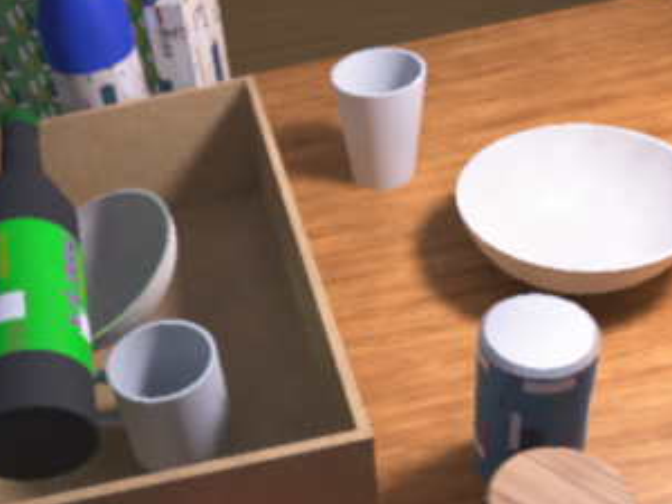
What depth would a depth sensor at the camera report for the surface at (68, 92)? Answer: 77.4 cm.
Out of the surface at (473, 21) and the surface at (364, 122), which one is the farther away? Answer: The surface at (473, 21).
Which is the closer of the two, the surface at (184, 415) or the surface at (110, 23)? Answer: The surface at (184, 415).
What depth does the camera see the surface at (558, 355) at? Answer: 52.1 cm.
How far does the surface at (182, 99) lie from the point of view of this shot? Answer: 78.2 cm.
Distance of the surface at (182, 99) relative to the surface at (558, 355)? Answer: 40.5 cm.
